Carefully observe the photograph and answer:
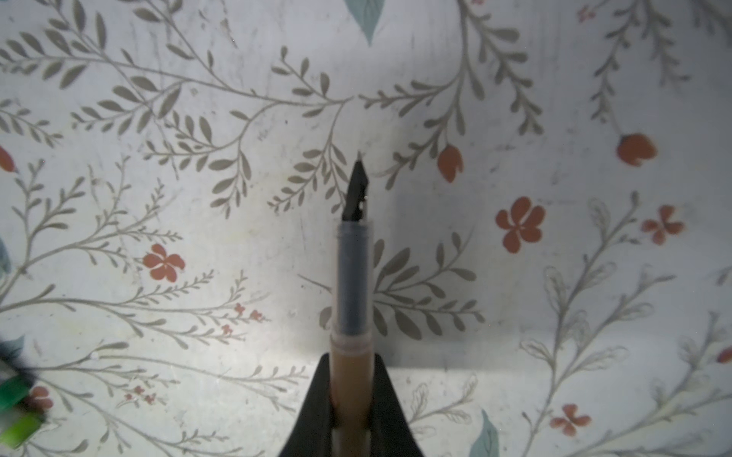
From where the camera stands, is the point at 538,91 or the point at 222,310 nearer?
the point at 538,91

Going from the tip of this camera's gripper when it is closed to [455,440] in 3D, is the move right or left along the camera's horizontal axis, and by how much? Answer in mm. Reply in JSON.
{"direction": "right", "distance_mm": 44}

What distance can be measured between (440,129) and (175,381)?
13.7cm

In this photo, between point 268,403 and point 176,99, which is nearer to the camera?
point 176,99

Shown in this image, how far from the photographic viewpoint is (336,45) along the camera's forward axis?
7.8cm

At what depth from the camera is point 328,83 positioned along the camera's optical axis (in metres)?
0.080

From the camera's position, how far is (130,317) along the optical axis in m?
0.101

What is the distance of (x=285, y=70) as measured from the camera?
0.263ft

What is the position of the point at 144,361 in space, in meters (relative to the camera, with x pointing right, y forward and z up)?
(-0.085, 0.105, -0.053)

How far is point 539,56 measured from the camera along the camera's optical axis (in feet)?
0.250

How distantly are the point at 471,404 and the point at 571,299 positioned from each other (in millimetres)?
53

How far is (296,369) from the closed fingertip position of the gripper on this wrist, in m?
0.023

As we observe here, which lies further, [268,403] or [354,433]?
[268,403]

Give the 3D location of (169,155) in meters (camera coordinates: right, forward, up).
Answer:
(-0.062, 0.087, 0.022)

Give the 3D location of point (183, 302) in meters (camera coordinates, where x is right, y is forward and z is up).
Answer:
(-0.065, 0.098, -0.029)

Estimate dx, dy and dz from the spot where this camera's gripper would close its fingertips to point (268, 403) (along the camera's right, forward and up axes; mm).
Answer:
(-34, 12, -20)

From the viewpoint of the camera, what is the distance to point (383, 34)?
0.252 ft

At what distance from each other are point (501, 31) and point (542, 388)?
0.390 feet

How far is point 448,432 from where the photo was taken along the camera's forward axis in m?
0.105

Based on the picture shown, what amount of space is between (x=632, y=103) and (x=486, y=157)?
0.146ft

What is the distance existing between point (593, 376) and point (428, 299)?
0.229ft

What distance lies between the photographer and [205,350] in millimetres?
102

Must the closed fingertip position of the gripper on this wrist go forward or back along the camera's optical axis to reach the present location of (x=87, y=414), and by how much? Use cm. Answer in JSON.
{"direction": "forward", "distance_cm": 1.8}

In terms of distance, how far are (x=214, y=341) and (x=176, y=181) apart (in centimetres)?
5.9

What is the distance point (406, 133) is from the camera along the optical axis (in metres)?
0.082
